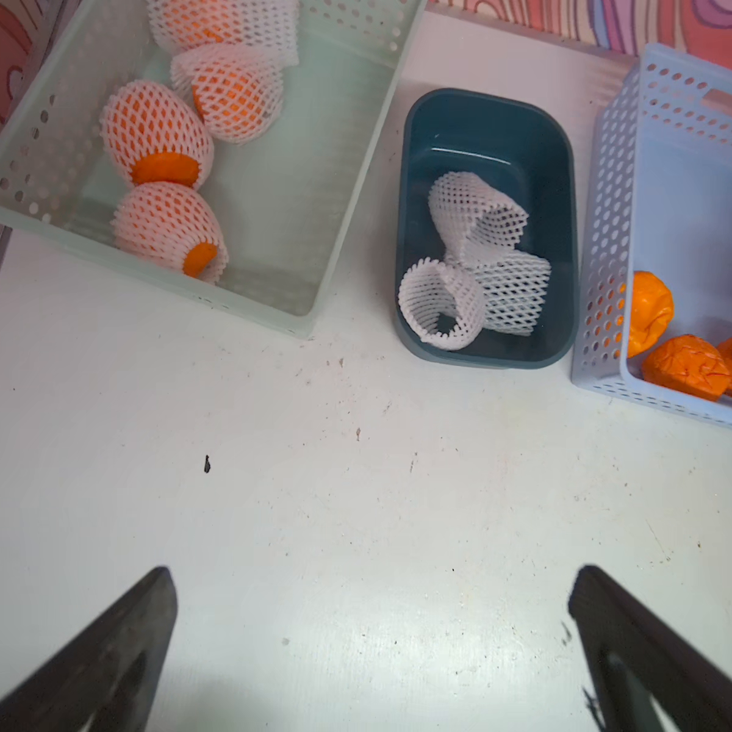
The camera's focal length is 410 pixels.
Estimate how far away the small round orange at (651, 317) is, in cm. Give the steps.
True size ≈ 6.4 cm
Edges: (649, 347), (655, 276)
Apparent size = √((655 - 649)² + (347 - 276)²) = 71 px
Depth = focal length × true size / apparent size = 410 × 6.4 / 71 = 37.0 cm
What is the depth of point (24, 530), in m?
0.317
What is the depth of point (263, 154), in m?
0.406
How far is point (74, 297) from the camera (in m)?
0.356
